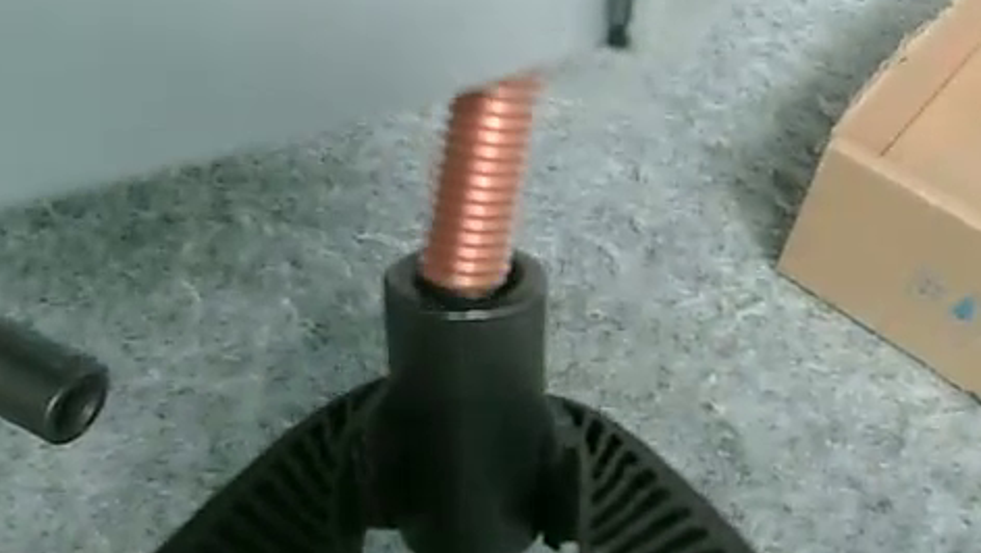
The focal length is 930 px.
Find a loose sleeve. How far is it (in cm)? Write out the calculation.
Position in the image: (23, 379)
Opposite edges: (0, 416), (42, 335)
Size in the image = √((42 - 0)² + (416 - 335)²) = 91 px
Physical size ≈ 2.0 cm
Depth = focal length × physical size / size in the image = 930 × 2.0 / 91 = 20.4 cm
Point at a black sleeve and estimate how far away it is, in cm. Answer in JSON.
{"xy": [462, 420], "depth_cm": 9.5}
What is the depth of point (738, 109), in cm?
30.5
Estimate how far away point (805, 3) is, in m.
0.348
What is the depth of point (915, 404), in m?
0.233
